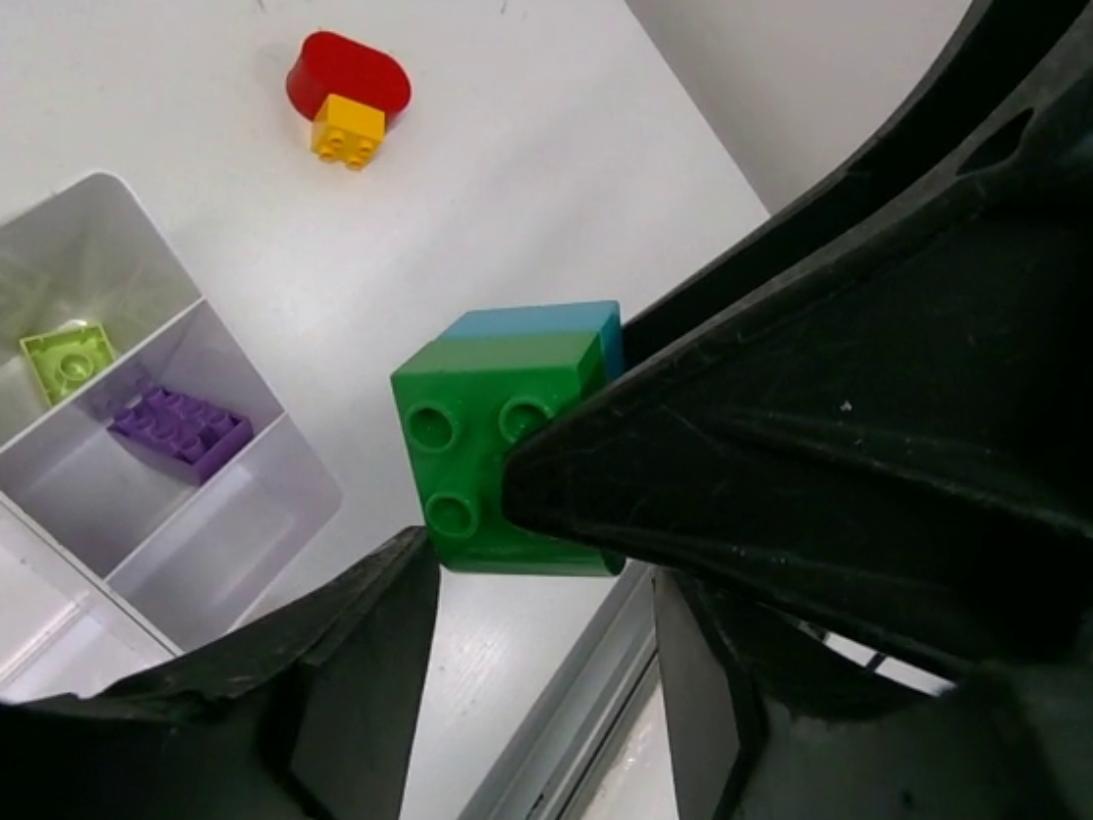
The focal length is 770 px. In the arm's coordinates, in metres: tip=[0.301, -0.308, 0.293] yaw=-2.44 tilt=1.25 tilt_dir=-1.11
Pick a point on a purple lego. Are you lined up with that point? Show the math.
Purple lego: pixel (195, 436)
Spot straight below the gripper: (541, 550)
Offset right in the picture ≈ -0.034 m
Offset up in the picture ≈ 0.078 m
Picture right, in the arm's axes = (cos(yaw), sin(yaw)) = (cos(-2.44), sin(-2.44)) = (-0.764, -0.645)
Picture up, in the arm's axes = (-sin(yaw), cos(yaw)) = (0.645, -0.764)
Move = offset right × picture right + offset up × picture up = -0.034 × (-0.764, -0.645) + 0.078 × (0.645, -0.764) = (0.076, -0.038) m
Target = tip + move = (0.301, -0.308) + (0.076, -0.038) = (0.377, -0.346) m
Length of the move = √(0.076² + (-0.038)²) = 0.085 m
Lined up (within 0.02 m)? 0.085 ≥ 0.02, so no
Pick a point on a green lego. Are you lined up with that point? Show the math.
Green lego: pixel (65, 358)
Spot straight below the gripper: (541, 550)
Offset right in the picture ≈ -0.086 m
Offset up in the picture ≈ 0.108 m
Picture right, in the arm's axes = (cos(yaw), sin(yaw)) = (cos(-2.44), sin(-2.44)) = (-0.764, -0.645)
Picture up, in the arm's axes = (-sin(yaw), cos(yaw)) = (0.645, -0.764)
Move = offset right × picture right + offset up × picture up = -0.086 × (-0.764, -0.645) + 0.108 × (0.645, -0.764) = (0.135, -0.027) m
Target = tip + move = (0.301, -0.308) + (0.135, -0.027) = (0.436, -0.335) m
Length of the move = √(0.135² + (-0.027)²) = 0.138 m
Lined up (within 0.02 m)? 0.138 ≥ 0.02, so no
